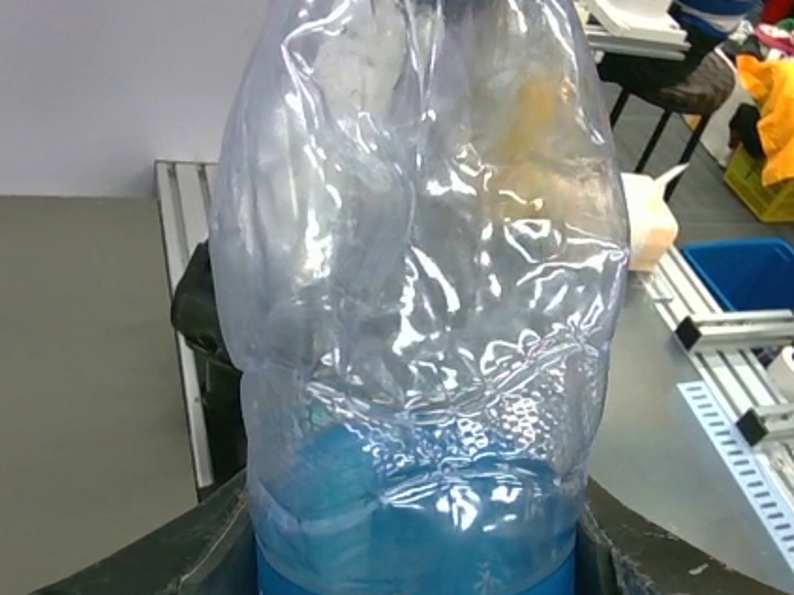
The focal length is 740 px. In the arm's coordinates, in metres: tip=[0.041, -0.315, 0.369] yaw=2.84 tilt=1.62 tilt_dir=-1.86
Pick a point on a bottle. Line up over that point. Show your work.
Bottle: at (421, 246)
Spot straight below the gripper: (416, 463)
Gap right in the image ≈ -0.014 m
Gap up in the image ≈ -0.017 m (as if seen from straight overhead; perspective puts the point's pixel above the landing spot)
Image right, in the arm's axes = (cos(yaw), sin(yaw)) = (cos(2.84), sin(2.84)) = (-0.955, 0.297)
Image up, in the arm's axes = (-sin(yaw), cos(yaw)) = (-0.297, -0.955)
Move = gap right × image right + gap up × image up = -0.014 × (-0.955, 0.297) + (-0.017) × (-0.297, -0.955) = (0.018, 0.012) m
Goal = tip + move = (0.041, -0.315) + (0.018, 0.012) = (0.059, -0.303) m
Length of the move = √(0.018² + 0.012²) = 0.022 m
Lined up before the move (within 0.02 m)? 0.022 ≥ 0.02, so no
